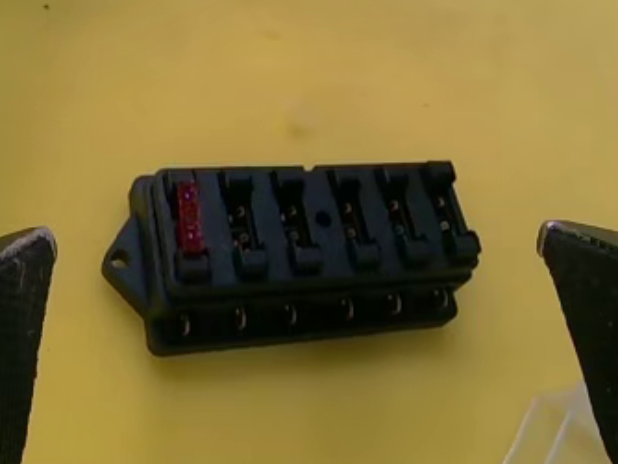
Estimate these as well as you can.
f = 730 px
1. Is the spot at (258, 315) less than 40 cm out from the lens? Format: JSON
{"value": true}
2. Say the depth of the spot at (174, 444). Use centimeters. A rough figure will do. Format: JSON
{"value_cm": 19}
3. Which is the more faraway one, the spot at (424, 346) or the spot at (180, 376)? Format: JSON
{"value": "spot at (424, 346)"}
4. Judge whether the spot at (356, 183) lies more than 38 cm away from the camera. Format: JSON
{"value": false}
